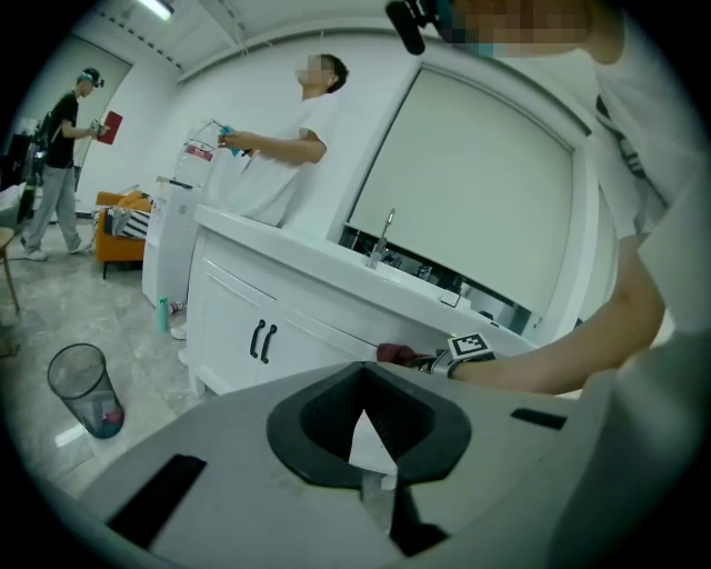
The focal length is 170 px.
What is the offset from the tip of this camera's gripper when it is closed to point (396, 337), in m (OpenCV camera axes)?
(0.070, 0.059, 0.226)

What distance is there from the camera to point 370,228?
3.086 feet

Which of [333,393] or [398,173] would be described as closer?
[333,393]

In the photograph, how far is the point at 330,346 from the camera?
0.360 m

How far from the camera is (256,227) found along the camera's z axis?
1.038ft

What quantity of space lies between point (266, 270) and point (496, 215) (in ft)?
4.011

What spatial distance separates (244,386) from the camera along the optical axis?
417 millimetres

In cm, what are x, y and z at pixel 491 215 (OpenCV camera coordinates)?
(81.4, -41.9, 82.6)

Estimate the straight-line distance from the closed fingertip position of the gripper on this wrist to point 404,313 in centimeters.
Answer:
19.8

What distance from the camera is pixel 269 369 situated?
0.393 metres

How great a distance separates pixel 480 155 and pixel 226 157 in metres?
1.740

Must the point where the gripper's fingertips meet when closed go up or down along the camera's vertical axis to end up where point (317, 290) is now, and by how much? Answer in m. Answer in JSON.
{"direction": "up", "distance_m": 0.038}

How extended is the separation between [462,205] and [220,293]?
1.206 meters

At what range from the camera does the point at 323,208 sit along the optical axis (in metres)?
0.785

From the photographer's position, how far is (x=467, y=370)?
0.206 m

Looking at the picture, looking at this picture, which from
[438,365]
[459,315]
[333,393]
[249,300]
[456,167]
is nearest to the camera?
[333,393]

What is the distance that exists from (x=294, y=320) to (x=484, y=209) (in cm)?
115.6

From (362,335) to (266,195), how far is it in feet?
2.125

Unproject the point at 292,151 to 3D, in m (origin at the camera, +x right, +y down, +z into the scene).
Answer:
(-0.257, -0.516, 0.532)

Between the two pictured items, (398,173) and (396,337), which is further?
(398,173)

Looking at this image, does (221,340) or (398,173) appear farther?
(398,173)

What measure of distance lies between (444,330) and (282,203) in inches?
30.70

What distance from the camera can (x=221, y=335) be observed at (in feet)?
1.333

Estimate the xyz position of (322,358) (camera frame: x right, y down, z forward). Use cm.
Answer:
(-8.3, 17.4, 36.6)

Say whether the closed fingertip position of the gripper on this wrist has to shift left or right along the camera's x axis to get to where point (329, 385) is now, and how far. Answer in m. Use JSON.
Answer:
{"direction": "left", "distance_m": 0.023}

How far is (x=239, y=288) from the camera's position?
0.376 metres

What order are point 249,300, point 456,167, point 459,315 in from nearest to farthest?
point 459,315, point 249,300, point 456,167
